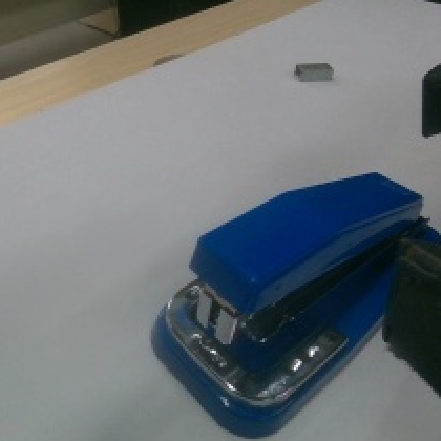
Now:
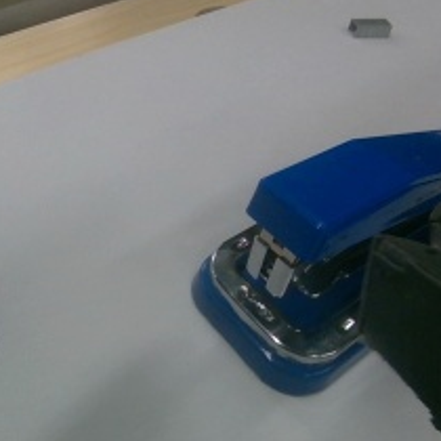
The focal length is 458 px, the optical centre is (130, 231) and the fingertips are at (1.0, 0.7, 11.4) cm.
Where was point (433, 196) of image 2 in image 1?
[364, 240]
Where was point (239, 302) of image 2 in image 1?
[193, 350]
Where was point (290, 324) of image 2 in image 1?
[243, 368]
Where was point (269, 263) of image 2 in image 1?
[216, 313]
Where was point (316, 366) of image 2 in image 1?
[269, 408]
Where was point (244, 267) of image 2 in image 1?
[195, 316]
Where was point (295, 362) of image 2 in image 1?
[249, 406]
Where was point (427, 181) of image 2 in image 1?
[356, 227]
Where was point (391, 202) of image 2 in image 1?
[321, 250]
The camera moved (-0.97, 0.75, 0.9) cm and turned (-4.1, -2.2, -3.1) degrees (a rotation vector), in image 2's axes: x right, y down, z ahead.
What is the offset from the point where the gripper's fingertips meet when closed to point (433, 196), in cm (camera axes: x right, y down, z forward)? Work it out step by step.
Same point in image 1: (364, 240)
Lens distortion: small
Corrected for the turn = (364, 240) rotated by (4.1, 2.2, 3.1) degrees = (387, 220)
Disparity in x = 387 - 433 = -46 px
Pixels from centre = 387 - 130 = 257 px
Depth = (focal length · move right - pixels from centre · move ahead) / disparity = (458 · (-0.97) - 257 · 0.9) / (-46) = (-444.26 - 231.3) / (-46) = -675.56 / (-46) = 14.7 cm
Right of the camera = (x - centre x) · depth / focal length = (433 - 130) · 14.7 / 458 = 9.7 cm
Down from the camera = (y - centre y) · depth / focal length = (196 - 231) · 14.7 / 458 = -1.1 cm
Offset = (right, down, depth) - fingertips = (9.7, -1.1, 14.7) - (1.0, 0.7, 11.4) = (8.7, -1.8, 3.3) cm
Is that point where the fingertips would close? no
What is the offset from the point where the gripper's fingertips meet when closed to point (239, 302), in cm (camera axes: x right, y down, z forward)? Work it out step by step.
Same point in image 1: (193, 350)
Lens distortion: small
Corrected for the turn = (193, 350) rotated by (4.1, 2.2, 3.1) degrees = (204, 320)
Disparity in x = 204 - 239 = -35 px
Pixels from centre = 204 - 130 = 74 px
Depth = (focal length · move right - pixels from centre · move ahead) / disparity = (458 · (-0.97) - 74 · 0.9) / (-35) = (-444.26 - 66.6) / (-35) = -510.86 / (-35) = 14.6 cm
Right of the camera = (x - centre x) · depth / focal length = (239 - 130) · 14.6 / 458 = 3.5 cm
Down from the camera = (y - centre y) · depth / focal length = (302 - 231) · 14.6 / 458 = 2.3 cm
Offset = (right, down, depth) - fingertips = (3.5, 2.3, 14.6) - (1.0, 0.7, 11.4) = (2.5, 1.6, 3.2) cm
Is that point where the fingertips would close? no
